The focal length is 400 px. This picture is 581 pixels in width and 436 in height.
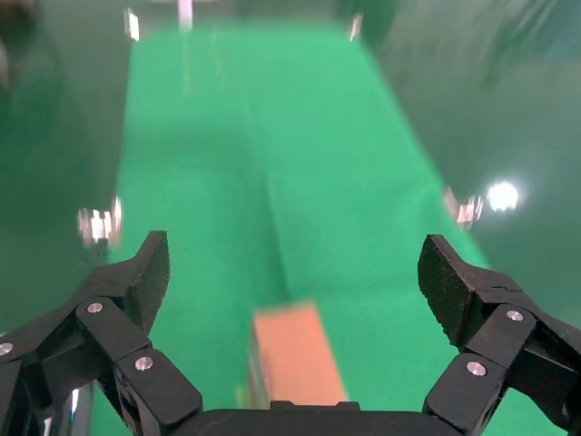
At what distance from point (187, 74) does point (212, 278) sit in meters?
0.526

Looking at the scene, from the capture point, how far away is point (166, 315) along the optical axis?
21.76 inches

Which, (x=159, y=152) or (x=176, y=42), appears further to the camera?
(x=176, y=42)

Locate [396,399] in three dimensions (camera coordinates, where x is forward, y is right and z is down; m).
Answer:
(0.498, 0.132, 0.227)

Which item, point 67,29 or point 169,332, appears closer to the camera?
point 169,332

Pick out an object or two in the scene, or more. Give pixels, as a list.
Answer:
- box (293, 364)

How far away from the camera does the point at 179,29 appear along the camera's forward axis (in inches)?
39.73

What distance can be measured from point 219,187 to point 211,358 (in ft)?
0.966

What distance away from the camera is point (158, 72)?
89.1cm

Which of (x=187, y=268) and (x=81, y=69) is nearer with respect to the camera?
(x=187, y=268)

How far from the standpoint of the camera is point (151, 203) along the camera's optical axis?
66.3cm

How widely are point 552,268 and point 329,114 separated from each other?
0.501 metres

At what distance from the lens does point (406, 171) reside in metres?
0.739

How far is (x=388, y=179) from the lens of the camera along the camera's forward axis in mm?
724

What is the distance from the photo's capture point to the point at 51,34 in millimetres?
1823

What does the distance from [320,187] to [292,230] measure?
0.105 meters

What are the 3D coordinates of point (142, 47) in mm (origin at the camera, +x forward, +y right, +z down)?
(946, -362, -414)

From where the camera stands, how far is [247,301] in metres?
0.568
